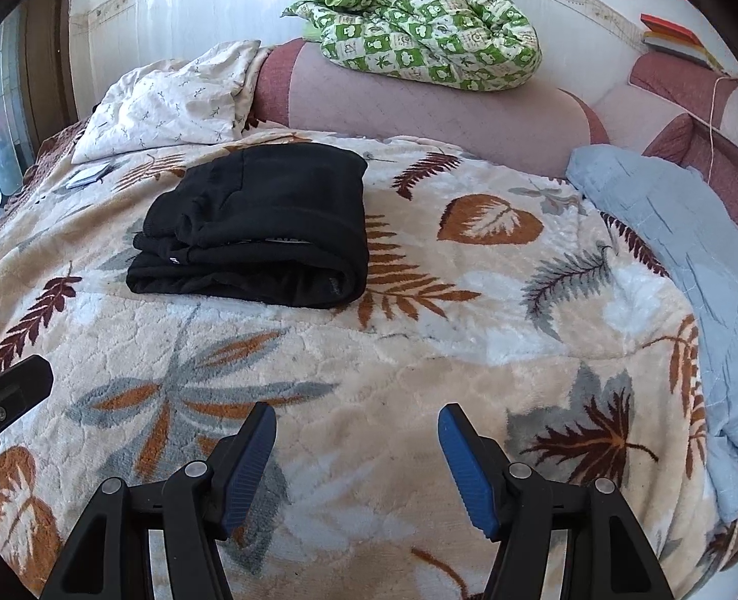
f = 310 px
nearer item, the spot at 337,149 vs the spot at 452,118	the spot at 337,149
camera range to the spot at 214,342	0.173 meters
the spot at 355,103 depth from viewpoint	0.500 meters
